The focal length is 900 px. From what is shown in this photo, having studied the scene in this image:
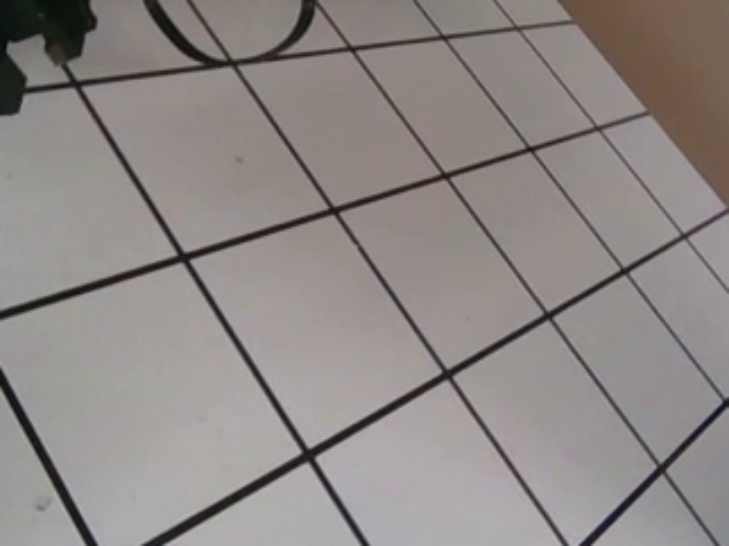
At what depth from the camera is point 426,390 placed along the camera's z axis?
42.4cm

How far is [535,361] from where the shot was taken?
1.580ft

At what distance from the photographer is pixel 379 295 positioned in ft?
1.449

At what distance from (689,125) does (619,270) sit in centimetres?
26.8

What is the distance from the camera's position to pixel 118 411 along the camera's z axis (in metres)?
0.326

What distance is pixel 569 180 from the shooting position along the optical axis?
0.610m

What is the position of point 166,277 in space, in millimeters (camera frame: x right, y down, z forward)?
(-84, 2, 373)

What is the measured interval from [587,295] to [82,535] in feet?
1.136

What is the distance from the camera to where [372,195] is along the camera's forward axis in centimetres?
48.2

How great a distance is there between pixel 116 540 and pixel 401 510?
4.95 inches

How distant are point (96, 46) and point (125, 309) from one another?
14.9cm

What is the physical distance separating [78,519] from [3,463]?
0.031 metres

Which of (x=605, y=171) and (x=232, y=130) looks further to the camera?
(x=605, y=171)

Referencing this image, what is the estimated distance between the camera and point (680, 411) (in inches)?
20.95

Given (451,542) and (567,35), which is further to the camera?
(567,35)

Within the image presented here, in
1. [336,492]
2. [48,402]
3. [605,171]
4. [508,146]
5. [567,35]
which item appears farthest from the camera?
[567,35]

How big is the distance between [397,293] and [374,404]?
6.9 cm

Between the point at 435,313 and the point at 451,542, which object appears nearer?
the point at 451,542

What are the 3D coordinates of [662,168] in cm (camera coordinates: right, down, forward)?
(22.5, -7.9, 69.9)

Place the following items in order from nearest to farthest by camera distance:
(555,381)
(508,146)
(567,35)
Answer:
(555,381), (508,146), (567,35)

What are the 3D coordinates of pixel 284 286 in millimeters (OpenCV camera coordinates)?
(-37, 6, 409)

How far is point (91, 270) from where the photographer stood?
0.353 metres

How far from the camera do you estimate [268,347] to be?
0.383 m
